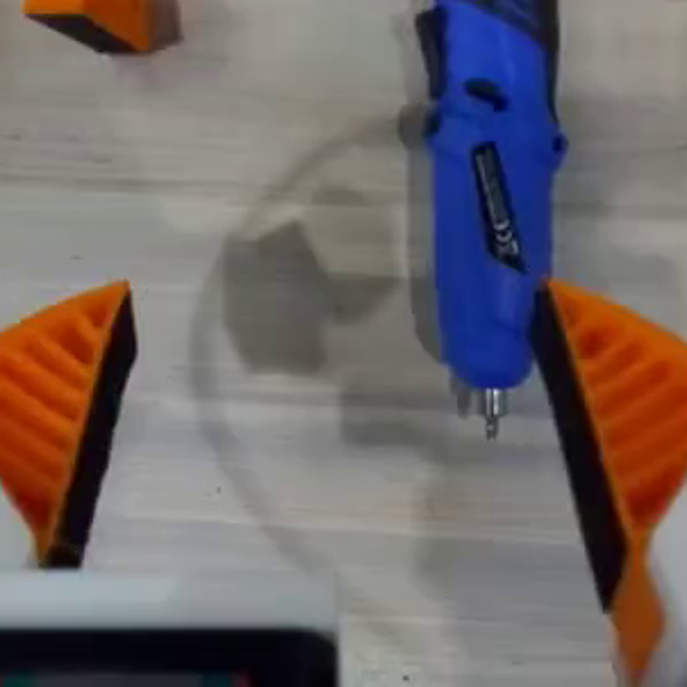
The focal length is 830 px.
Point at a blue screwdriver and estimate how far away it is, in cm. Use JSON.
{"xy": [490, 19], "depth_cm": 31.1}
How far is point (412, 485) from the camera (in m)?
0.369
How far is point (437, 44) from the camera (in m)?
0.322
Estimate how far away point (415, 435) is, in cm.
36.6
